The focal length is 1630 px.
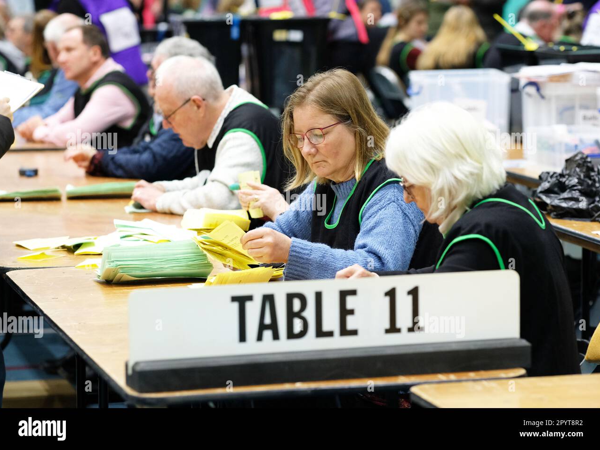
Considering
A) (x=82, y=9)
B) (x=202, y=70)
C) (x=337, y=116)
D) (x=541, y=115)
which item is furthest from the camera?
(x=82, y=9)

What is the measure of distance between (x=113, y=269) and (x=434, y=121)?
4.57 feet

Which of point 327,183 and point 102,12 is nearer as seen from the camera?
point 327,183

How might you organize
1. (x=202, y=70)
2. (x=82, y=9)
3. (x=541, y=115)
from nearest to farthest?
1. (x=202, y=70)
2. (x=541, y=115)
3. (x=82, y=9)

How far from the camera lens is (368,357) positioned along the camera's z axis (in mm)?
3492

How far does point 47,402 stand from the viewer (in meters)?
7.46

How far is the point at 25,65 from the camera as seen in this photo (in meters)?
15.5

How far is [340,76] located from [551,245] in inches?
52.0

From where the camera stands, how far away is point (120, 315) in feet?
14.3

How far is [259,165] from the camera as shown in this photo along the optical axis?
6851 millimetres

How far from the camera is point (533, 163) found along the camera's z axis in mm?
8382

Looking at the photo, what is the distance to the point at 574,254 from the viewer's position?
33.9 feet

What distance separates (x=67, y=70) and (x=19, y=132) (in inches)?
55.9

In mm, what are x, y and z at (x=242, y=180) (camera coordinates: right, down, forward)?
(-225, -172, 6385)

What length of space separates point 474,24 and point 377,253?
980cm

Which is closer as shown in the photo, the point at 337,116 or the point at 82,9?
the point at 337,116

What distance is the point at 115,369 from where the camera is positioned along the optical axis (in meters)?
3.61

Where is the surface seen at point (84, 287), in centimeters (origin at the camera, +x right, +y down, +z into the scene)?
(-65, 19, 493)

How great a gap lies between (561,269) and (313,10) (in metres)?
13.0

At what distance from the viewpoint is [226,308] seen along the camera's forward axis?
3.40m

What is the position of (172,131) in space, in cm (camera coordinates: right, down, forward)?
(-64, -47, 820)

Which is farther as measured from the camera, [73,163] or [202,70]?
[73,163]
